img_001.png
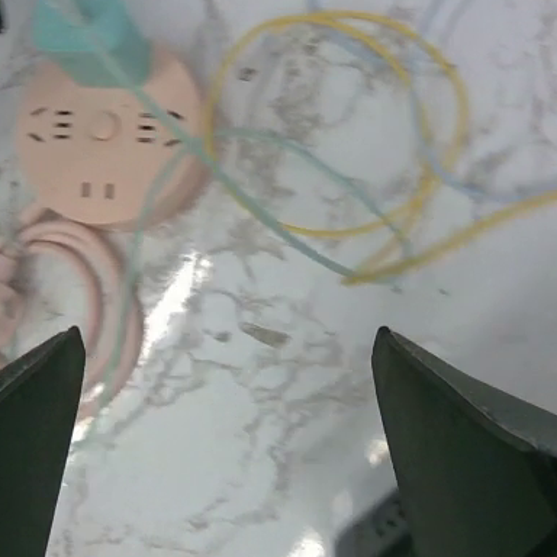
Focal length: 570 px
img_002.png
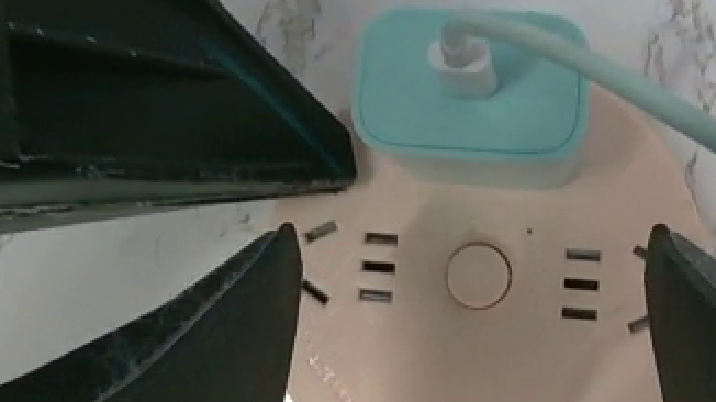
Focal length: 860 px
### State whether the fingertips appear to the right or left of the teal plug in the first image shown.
Right.

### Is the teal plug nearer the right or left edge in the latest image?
Right.

